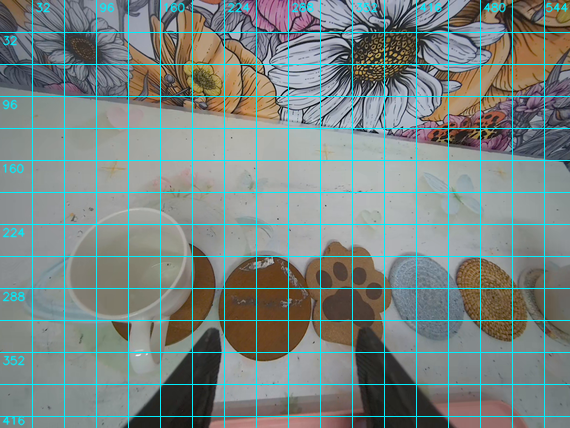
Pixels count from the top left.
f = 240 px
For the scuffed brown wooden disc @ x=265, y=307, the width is 11 cm.
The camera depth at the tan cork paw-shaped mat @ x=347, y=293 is 31 cm.
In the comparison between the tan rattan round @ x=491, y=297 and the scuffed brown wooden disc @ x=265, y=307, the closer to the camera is the scuffed brown wooden disc.
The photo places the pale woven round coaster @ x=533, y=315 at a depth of 35 cm.
